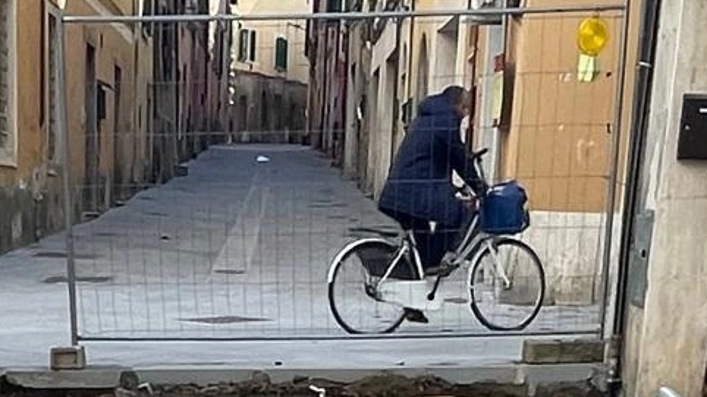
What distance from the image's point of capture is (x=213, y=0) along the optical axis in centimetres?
4184

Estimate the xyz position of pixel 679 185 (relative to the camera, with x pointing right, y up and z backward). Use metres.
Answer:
(1.57, 0.05, -5.46)

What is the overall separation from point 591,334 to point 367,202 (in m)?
10.5

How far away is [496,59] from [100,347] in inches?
192

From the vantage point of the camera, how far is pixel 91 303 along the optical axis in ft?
27.9

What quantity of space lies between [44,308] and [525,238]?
3.90 metres

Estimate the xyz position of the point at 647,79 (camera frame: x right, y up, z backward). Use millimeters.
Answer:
(1575, 632, -6119)

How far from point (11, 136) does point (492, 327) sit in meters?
6.52

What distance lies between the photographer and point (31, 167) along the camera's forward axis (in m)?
12.3

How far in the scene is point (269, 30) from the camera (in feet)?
184

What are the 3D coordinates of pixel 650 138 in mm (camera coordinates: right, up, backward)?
(1550, 303, -5926)

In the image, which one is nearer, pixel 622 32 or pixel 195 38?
pixel 622 32

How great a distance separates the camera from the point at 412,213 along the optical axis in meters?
7.28

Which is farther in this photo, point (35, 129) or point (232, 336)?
point (35, 129)

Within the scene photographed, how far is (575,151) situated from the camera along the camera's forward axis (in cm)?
856

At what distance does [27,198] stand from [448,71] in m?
5.25

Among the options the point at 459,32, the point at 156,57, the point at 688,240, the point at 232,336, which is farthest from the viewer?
the point at 156,57

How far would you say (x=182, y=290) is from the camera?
30.3 ft

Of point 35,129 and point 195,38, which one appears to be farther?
point 195,38

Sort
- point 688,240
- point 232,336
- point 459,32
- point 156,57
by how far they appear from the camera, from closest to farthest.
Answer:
point 688,240
point 232,336
point 459,32
point 156,57

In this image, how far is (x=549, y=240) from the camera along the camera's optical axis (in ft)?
27.7

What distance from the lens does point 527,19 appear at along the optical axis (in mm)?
8647

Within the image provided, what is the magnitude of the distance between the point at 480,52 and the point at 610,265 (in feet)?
15.0
